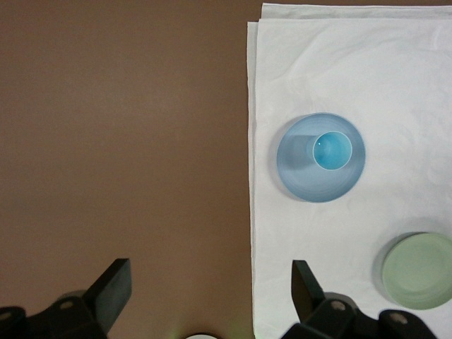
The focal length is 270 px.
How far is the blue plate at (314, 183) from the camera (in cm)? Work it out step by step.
True span ≈ 19.7 cm
Edges: (320, 113), (320, 201)
Span in the image = 201 - 113 = 88 px
Depth = focal length * true span / span in the image = 270 * 19.7 / 88 = 60.4 cm
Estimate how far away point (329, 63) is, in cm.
58.1
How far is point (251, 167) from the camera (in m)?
0.621
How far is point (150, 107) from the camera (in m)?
0.600
